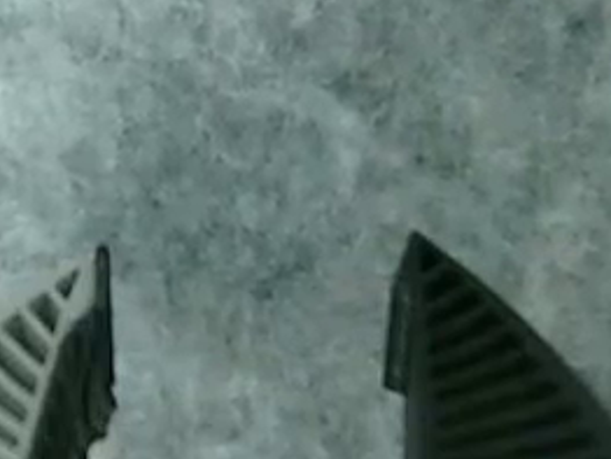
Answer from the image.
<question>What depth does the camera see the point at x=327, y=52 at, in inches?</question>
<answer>5.2 inches</answer>
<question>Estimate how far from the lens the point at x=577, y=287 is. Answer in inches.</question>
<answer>5.8 inches</answer>
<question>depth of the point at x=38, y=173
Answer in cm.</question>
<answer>12.9 centimetres</answer>
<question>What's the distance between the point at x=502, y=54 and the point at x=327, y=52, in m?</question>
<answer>0.023 metres</answer>
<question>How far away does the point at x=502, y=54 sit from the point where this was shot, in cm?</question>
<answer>13.8 centimetres</answer>
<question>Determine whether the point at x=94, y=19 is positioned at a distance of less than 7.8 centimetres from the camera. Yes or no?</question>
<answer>no</answer>
